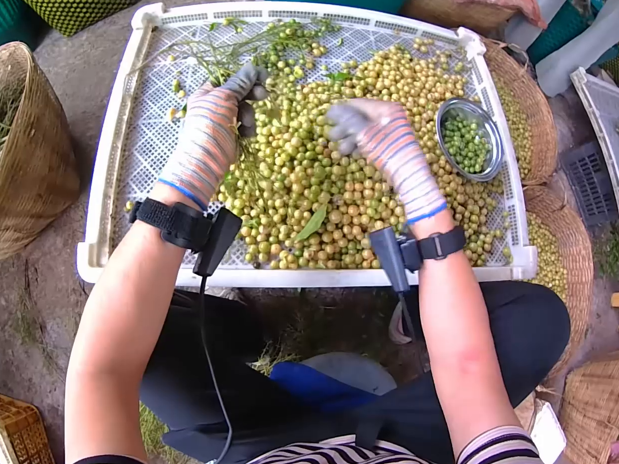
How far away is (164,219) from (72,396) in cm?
17.1

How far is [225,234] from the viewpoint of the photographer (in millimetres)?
299

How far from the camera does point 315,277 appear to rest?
1.445 ft

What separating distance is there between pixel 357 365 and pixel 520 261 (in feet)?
1.307

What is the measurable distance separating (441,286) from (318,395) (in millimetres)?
359

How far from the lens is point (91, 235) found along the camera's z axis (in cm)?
40.0

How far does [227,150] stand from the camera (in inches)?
11.00

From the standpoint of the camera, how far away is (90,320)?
0.646 feet

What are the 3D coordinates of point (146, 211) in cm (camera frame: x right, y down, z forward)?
(-14.1, -2.0, 24.2)

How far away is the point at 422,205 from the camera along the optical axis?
0.993ft

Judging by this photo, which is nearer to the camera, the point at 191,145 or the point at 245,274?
the point at 191,145

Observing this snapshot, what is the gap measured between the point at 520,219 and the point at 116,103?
2.696ft

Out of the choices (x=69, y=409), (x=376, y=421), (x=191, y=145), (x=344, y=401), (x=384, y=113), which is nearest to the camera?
(x=69, y=409)

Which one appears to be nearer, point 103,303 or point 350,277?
point 103,303

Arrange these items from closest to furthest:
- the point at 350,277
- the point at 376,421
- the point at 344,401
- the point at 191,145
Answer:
the point at 191,145 < the point at 376,421 < the point at 350,277 < the point at 344,401

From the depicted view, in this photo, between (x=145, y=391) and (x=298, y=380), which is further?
(x=298, y=380)

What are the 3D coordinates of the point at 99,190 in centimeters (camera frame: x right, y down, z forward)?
(-34.2, -7.5, 42.1)

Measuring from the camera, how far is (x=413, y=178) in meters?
0.298

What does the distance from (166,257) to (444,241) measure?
0.268 metres

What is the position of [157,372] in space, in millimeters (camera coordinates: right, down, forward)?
(-159, 149, 275)

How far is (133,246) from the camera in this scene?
0.226 m

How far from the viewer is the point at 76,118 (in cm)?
77.1

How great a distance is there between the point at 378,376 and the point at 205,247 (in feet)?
1.469
